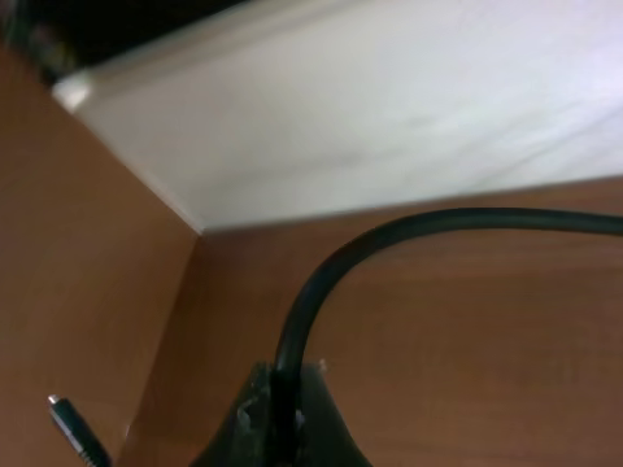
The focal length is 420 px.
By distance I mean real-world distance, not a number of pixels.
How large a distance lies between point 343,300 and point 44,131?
1.783ft

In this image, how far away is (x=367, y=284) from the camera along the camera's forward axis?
0.69 m

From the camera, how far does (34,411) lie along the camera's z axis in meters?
0.57

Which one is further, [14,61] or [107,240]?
[107,240]

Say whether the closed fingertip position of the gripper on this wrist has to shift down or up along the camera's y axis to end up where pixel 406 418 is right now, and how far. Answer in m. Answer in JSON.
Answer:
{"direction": "down", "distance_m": 0.206}

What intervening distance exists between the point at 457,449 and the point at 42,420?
56.6 cm

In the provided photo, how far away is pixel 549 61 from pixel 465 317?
1.107 ft

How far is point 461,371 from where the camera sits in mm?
556

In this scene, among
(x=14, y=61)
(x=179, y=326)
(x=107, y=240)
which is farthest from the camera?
(x=179, y=326)

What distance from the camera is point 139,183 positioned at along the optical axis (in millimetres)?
806

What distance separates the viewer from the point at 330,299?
70.3 centimetres

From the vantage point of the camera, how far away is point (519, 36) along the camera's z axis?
1.582 feet

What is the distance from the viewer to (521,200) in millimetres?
662

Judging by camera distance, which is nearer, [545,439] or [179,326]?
[545,439]

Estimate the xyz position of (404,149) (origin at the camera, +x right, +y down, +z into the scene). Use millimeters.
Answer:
(141, -128, 651)

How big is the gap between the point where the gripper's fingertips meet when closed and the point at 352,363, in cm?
55.4

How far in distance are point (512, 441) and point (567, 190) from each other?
0.37 meters

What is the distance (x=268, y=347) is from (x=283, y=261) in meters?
0.17

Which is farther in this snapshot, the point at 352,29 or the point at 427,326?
the point at 427,326

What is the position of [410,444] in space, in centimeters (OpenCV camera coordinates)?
(12.4, 26.4, 53.0)

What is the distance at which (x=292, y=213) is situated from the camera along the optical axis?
0.84 metres

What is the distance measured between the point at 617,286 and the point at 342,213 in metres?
0.43

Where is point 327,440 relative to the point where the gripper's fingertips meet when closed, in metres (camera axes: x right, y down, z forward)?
(0.007, -0.004, -0.034)

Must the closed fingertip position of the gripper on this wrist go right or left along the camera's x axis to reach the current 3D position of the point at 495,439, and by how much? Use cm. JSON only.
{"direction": "right", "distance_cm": 21.9}

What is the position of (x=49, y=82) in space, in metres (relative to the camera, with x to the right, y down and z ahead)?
(-0.424, -0.245, 0.660)

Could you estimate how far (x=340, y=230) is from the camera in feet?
2.56

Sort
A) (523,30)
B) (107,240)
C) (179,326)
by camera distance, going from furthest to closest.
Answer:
1. (179,326)
2. (107,240)
3. (523,30)
